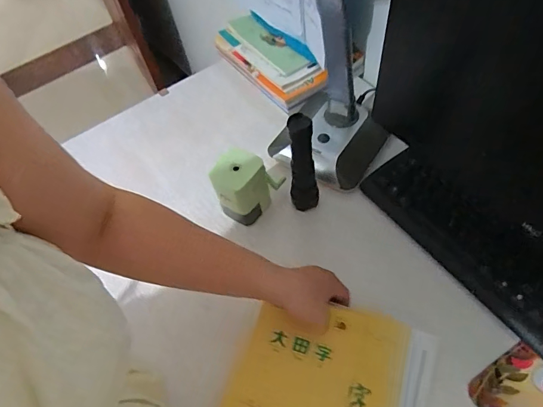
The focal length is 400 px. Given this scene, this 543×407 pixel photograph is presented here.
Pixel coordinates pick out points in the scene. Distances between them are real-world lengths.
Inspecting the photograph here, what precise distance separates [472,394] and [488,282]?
0.457ft

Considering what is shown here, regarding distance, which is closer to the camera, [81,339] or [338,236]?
[81,339]

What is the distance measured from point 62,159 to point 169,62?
1683 millimetres

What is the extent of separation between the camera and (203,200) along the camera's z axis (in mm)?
665

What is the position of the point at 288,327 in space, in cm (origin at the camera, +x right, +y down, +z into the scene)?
(2.1, 15.5, 50.4)

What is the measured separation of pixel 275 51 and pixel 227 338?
541mm

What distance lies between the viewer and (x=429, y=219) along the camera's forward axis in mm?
582

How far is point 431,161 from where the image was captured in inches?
24.01

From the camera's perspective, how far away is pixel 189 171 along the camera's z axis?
2.253ft

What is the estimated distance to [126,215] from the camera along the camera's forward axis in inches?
15.91

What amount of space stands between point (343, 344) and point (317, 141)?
0.321 meters

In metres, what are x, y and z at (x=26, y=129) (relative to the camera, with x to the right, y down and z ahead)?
(-0.178, -0.054, 0.293)

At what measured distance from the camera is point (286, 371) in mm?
479

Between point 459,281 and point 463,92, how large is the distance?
0.823ft

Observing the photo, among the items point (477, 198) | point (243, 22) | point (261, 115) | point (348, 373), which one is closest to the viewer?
point (348, 373)

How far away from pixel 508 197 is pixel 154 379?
49.9 cm

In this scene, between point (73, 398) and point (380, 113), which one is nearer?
point (73, 398)

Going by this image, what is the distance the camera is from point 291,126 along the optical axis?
506 mm

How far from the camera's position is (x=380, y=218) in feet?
1.989

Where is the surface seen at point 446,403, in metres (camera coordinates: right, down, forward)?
(0.201, 0.229, 0.461)

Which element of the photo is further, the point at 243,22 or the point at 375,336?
the point at 243,22

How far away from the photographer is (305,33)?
0.728m

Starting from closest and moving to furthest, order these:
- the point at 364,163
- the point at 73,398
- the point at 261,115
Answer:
the point at 73,398 → the point at 364,163 → the point at 261,115
